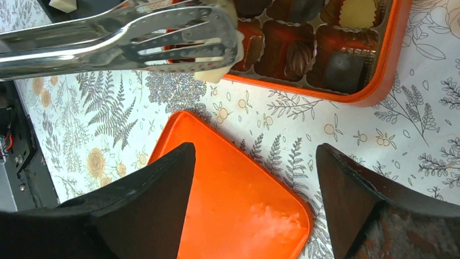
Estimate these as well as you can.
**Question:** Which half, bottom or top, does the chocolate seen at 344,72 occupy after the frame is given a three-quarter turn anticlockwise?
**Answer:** Bottom

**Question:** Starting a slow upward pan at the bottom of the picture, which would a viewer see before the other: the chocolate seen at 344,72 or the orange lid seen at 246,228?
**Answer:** The orange lid

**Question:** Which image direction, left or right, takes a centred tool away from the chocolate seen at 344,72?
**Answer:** Left

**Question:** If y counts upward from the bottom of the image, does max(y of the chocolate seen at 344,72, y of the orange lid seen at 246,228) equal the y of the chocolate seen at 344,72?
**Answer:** Yes

